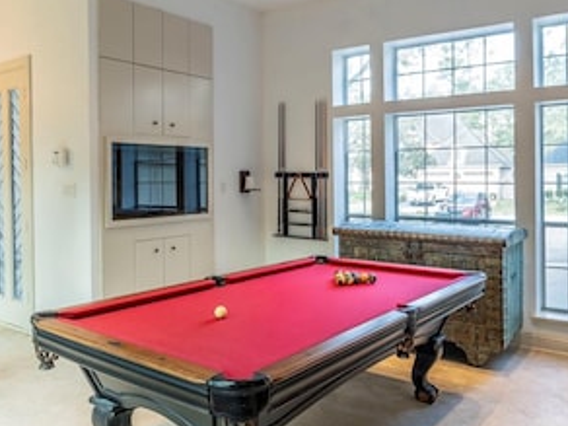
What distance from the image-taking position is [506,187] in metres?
4.81

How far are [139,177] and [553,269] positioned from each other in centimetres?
352

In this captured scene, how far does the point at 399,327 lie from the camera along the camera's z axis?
246 centimetres

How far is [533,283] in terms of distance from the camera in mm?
4569

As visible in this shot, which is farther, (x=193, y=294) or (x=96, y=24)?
(x=96, y=24)

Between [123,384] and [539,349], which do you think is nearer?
[123,384]

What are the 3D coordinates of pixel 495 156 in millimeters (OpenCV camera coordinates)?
(1842, -510, 4869)

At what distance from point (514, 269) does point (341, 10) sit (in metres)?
2.95

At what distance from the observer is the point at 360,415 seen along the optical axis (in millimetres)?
3251

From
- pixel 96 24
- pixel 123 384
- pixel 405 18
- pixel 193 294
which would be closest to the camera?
pixel 123 384

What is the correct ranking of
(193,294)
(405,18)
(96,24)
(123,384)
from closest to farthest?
(123,384) < (193,294) < (96,24) < (405,18)

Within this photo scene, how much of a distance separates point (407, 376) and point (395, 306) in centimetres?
135

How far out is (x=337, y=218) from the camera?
18.4 feet

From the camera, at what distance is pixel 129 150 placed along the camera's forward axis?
4.59 meters

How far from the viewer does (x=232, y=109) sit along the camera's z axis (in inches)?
222

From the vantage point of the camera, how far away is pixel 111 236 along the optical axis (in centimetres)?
446

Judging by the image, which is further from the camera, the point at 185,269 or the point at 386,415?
the point at 185,269

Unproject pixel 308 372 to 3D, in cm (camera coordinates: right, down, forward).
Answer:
(8, 54, 192)

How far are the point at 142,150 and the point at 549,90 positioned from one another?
3405 mm

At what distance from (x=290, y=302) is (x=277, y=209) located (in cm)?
320

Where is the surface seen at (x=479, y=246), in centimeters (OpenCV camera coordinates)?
(139, 22, 402)

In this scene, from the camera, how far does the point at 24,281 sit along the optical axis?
15.7ft

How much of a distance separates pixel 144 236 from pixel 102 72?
1431 mm
